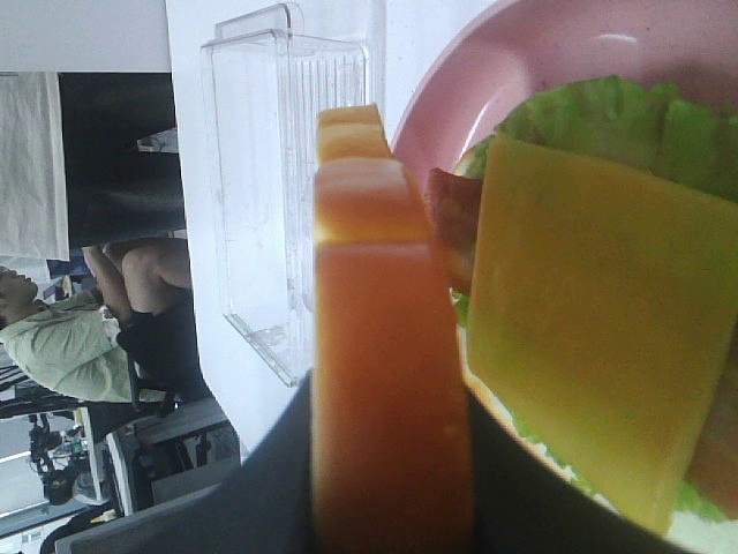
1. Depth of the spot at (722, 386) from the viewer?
13 cm
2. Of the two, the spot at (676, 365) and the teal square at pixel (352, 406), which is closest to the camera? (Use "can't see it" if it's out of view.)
can't see it
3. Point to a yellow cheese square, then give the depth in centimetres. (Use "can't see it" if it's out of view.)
(582, 335), 16 cm
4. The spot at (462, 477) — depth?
7 cm
